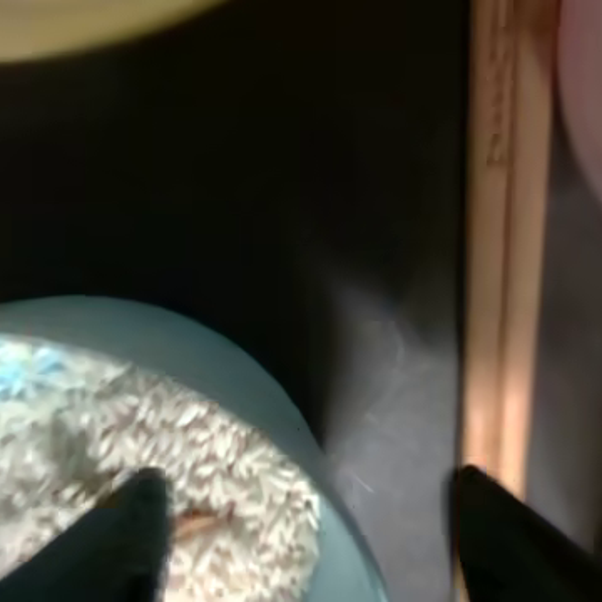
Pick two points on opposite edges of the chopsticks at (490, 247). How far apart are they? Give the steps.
Physical size ≈ 1.6 cm
Endpoints: (464, 246), (541, 249)
Size in the image = √((541 − 464)² + (249 − 246)²) = 77 px
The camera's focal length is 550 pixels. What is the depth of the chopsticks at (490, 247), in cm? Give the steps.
Depth = focal length × physical size / size in the image = 550 × 1.6 / 77 = 11.4 cm
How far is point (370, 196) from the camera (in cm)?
11.1
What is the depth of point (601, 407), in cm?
12.7
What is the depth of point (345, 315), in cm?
12.0
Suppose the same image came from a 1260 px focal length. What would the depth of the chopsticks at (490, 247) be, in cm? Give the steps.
Depth = focal length × physical size / size in the image = 1260 × 1.6 / 77 = 26.2 cm
